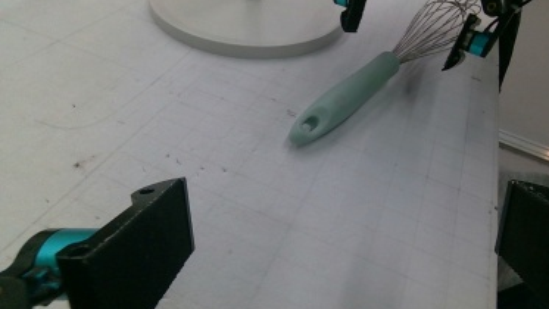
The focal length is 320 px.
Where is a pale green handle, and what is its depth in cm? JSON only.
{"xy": [334, 106], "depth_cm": 23.0}
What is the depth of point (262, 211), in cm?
19.3
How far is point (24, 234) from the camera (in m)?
0.166
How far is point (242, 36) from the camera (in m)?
0.291
